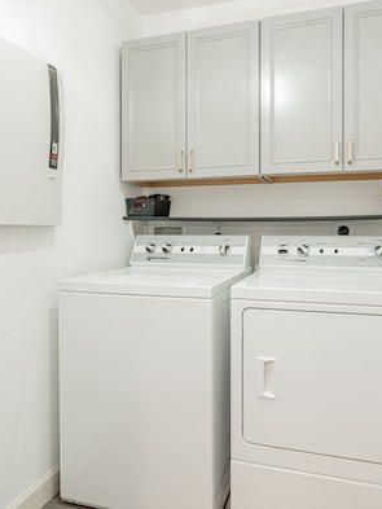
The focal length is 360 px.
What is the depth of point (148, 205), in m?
2.328
